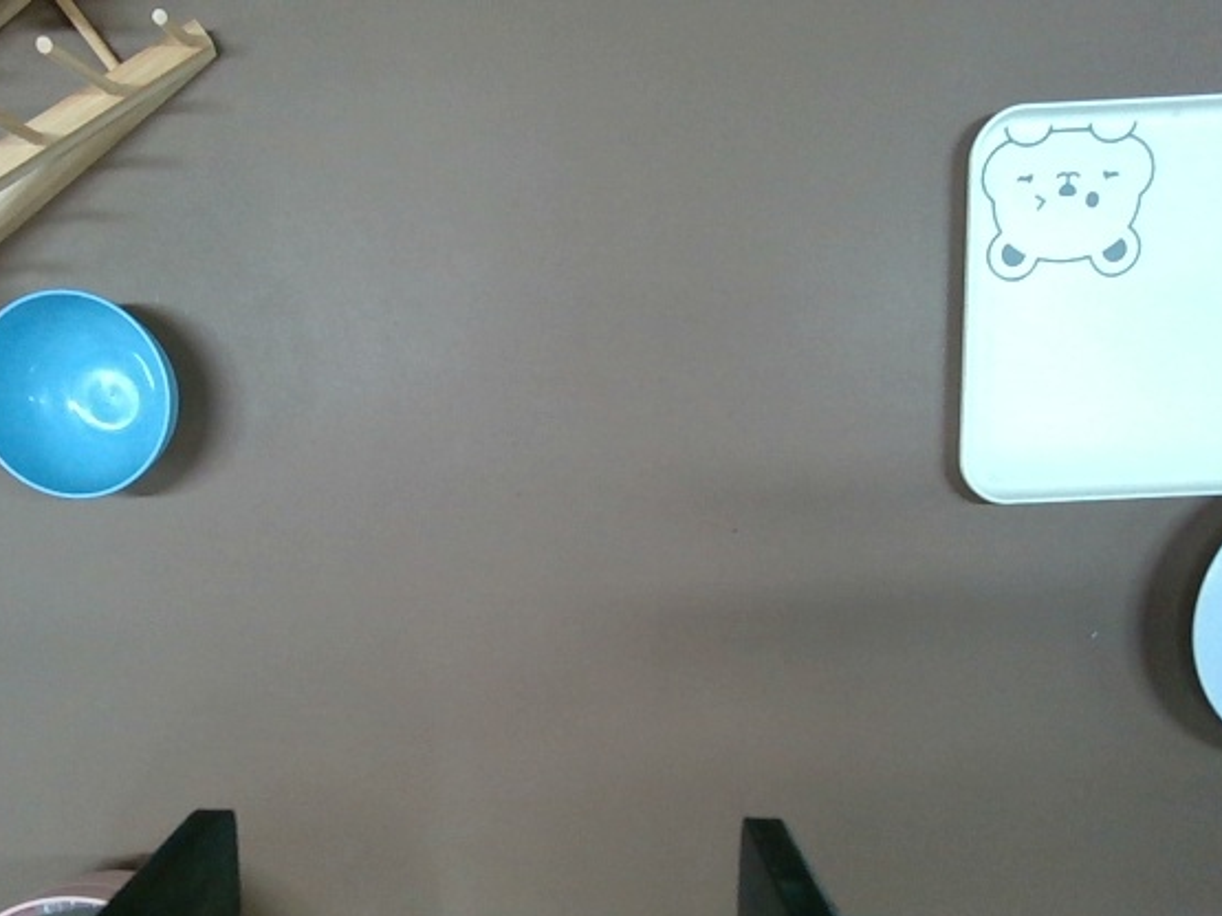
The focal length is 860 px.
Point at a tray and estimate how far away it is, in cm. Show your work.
Position in the image: (1102, 265)
Edges: (1100, 102), (1100, 498)
Apparent size = 498 - 102 = 396 px
Real size: about 26.7 cm
Depth = focal length * real size / apparent size = 860 * 26.7 / 396 = 58.0 cm
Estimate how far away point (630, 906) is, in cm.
66.1
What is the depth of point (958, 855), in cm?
65.2
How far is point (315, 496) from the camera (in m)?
0.62
